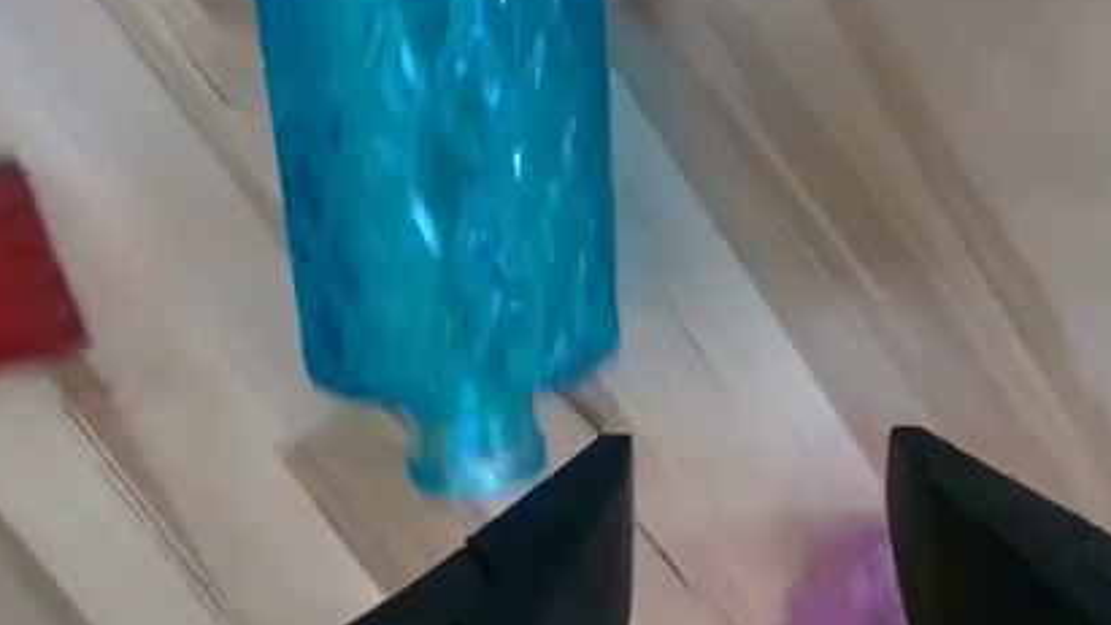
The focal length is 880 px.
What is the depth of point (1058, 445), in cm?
20.2
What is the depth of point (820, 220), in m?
0.197
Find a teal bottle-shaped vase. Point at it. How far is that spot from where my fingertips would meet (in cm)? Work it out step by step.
Where the fingertips would meet: at (764, 468), depth ≈ 10.9 cm
Teal bottle-shaped vase: at (431, 1), depth ≈ 13.5 cm
Forward = object depth - fingertip depth = 13.5 - 10.9 = 2.6 cm
Right of the fingertips ≈ -4.9 cm
Down from the fingertips ≈ -6.8 cm
Distance = √(forward² + right² + down²) = √(2.6² + (-4.9)² + (-6.8)²) = 8.8 cm
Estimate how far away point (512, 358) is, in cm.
15.3
